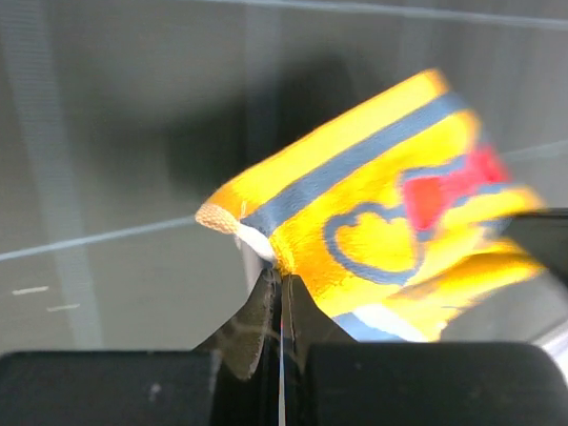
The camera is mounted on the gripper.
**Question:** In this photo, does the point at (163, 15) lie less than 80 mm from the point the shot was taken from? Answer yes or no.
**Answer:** no

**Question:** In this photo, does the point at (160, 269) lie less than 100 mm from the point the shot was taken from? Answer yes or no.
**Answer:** no

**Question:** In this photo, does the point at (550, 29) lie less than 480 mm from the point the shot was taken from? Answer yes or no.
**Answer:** yes

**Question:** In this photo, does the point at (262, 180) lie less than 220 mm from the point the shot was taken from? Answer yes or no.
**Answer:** yes

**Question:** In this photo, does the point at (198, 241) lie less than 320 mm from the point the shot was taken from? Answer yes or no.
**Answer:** yes

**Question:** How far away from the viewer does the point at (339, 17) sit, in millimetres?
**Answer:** 230

